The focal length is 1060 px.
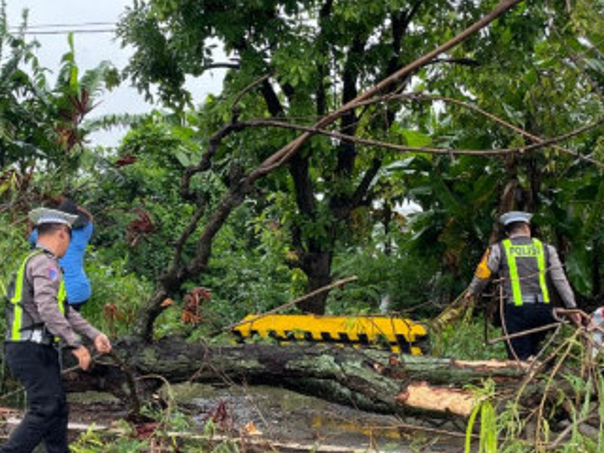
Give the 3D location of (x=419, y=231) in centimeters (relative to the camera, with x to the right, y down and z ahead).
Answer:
(180, 7, 1659)

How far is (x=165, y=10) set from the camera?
480 inches

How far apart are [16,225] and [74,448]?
2.78 metres

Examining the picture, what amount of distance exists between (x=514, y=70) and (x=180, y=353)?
651 cm

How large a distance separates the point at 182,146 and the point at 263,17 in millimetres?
6941

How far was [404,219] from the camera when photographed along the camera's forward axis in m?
18.1

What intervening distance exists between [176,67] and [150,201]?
160 inches

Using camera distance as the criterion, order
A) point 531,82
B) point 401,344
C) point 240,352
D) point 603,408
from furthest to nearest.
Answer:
point 531,82, point 401,344, point 240,352, point 603,408

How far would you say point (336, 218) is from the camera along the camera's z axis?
1443 centimetres

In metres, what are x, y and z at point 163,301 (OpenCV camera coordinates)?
(-1.16, 0.62, 8.79)

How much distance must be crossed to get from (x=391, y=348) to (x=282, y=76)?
377cm

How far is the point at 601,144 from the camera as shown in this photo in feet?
51.4

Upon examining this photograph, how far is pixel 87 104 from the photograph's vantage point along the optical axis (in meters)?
17.7

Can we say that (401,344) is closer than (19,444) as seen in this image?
No

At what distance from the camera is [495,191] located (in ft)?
51.7

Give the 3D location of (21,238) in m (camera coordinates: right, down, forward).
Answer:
(-2.49, 0.11, 9.22)

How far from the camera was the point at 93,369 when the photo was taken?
334 inches

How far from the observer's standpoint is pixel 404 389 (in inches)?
313

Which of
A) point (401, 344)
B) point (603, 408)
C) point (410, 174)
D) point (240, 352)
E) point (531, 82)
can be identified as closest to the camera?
point (603, 408)

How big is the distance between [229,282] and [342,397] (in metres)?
8.18

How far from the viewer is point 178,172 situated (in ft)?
63.4

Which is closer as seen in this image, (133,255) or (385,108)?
(385,108)

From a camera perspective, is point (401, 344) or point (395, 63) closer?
point (401, 344)
